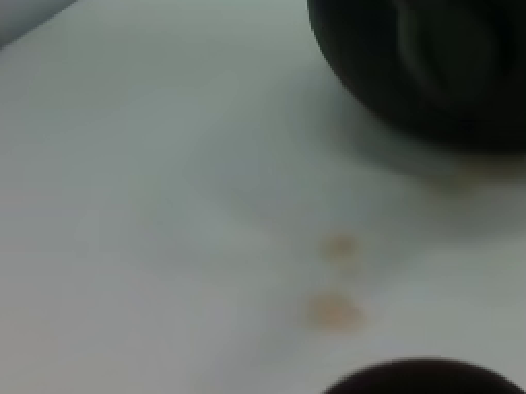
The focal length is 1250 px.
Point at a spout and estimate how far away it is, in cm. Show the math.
Location: (446, 40)
Endpoints: (401, 62), (474, 11)
Span in pixels = √((474 - 401)² + (62 - 11)²) = 89 px
Actual span ≈ 2.4 cm
Distance from the camera = focal length · actual span / span in pixels = 1250 · 2.4 / 89 = 33.7 cm
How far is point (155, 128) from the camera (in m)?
0.450
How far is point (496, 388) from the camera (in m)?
0.264
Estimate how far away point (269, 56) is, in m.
0.489
